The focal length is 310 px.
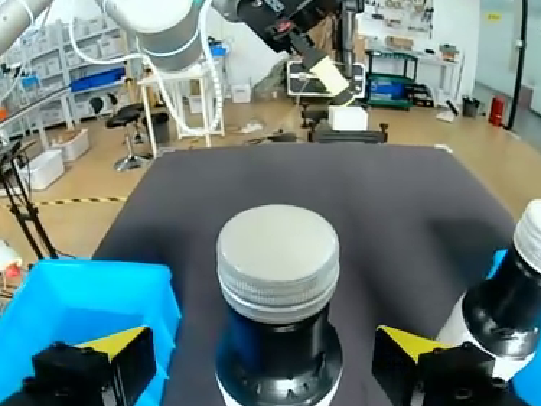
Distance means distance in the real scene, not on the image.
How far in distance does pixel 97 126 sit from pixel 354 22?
341.0cm

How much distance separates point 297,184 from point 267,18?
0.909ft

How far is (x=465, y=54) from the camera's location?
366.2 centimetres

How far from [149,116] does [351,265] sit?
7.037 ft

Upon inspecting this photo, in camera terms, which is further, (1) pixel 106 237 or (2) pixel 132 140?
(2) pixel 132 140

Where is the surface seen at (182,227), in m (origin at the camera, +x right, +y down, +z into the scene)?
(-0.126, 0.034, 0.425)

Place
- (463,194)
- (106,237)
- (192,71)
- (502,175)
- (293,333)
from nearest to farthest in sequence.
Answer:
(293,333)
(106,237)
(463,194)
(192,71)
(502,175)

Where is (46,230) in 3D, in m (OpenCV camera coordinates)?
(-1.571, 0.160, 1.720)

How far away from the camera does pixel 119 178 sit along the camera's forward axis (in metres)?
2.27

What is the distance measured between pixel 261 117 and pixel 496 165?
2516 mm

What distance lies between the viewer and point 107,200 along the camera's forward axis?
199.3 centimetres

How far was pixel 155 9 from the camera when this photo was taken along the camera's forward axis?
353 mm

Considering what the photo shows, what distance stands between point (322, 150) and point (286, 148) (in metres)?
0.08

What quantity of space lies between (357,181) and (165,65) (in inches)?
15.47

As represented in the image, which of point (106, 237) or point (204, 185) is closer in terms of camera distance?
point (106, 237)

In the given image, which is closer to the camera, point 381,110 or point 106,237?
point 106,237

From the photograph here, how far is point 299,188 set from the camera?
506mm

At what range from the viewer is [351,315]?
0.29 metres

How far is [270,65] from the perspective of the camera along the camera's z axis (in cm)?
389.2

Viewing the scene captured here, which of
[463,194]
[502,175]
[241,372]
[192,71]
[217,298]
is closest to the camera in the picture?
[241,372]

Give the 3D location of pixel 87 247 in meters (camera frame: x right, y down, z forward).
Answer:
(-1.089, 0.247, 1.566)

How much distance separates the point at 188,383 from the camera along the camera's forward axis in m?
0.23

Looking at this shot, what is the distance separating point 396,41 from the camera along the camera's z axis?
3696mm
